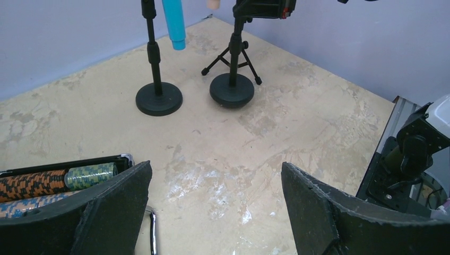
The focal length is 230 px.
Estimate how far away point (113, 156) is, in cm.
39.9
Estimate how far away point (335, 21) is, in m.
0.67
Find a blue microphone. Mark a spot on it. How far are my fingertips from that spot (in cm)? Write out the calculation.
Where the fingertips would meet: pixel (216, 167), depth: about 14.8 cm
Blue microphone: pixel (169, 11), depth: about 38.5 cm
Forward = object depth - fingertip depth = 38.5 - 14.8 = 23.7 cm
Right of the fingertips: about -9.2 cm
Down from the fingertips: about -22.4 cm
Straight-line distance = sqrt(forward^2 + right^2 + down^2) = sqrt(23.7^2 + (-9.2)^2 + (-22.4)^2) = 33.9 cm
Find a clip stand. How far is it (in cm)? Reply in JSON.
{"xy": [158, 96], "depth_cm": 53.9}
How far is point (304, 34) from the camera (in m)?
0.74
